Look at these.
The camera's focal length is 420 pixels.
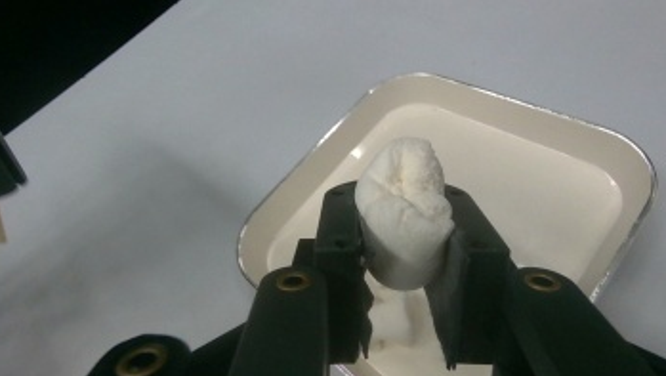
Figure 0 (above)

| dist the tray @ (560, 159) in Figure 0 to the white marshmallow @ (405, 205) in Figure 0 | 0.142 m |
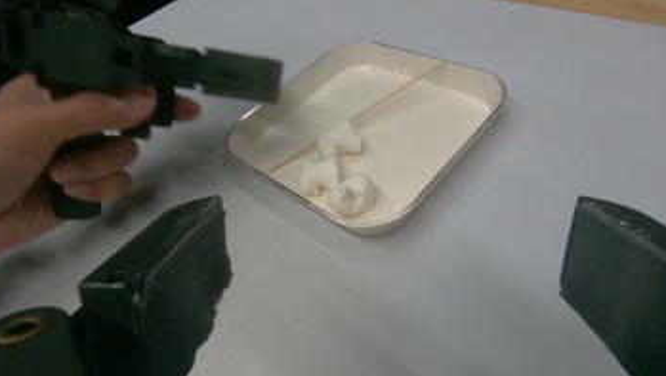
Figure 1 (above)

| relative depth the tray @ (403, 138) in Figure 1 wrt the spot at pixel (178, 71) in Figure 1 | 0.048 m |
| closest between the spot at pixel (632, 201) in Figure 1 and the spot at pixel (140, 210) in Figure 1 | The spot at pixel (632, 201) in Figure 1 |
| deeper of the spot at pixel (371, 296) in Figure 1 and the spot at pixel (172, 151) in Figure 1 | The spot at pixel (172, 151) in Figure 1 |
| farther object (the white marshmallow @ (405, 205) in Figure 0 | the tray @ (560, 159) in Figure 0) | The tray |
